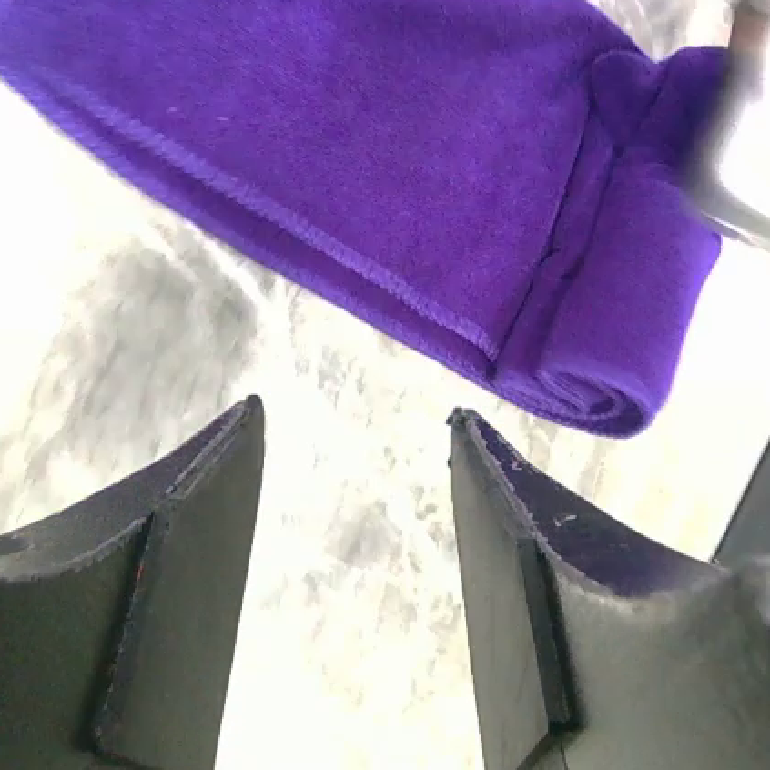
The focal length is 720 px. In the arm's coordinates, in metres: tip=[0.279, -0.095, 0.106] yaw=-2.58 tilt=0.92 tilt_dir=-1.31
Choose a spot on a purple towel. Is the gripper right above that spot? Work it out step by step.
Purple towel: pixel (354, 82)
Going straight down, the gripper lands at: (263, 383)
Offset right in the image ≈ 0.028 m
Offset up in the image ≈ 0.103 m
Image right, in the arm's axes = (cos(yaw), sin(yaw)) = (cos(-2.58), sin(-2.58)) = (-0.846, -0.533)
Image up, in the arm's axes = (-sin(yaw), cos(yaw)) = (0.533, -0.846)
Move = offset right * image right + offset up * image up = 0.028 * (-0.846, -0.533) + 0.103 * (0.533, -0.846) = (0.031, -0.102) m
Goal = tip + move = (0.279, -0.095) + (0.031, -0.102) = (0.310, -0.197) m
Distance to move = sqrt(0.031^2 + (-0.102)^2) = 0.107 m
Lined up (within 0.02 m)? 0.107 >= 0.02, so no
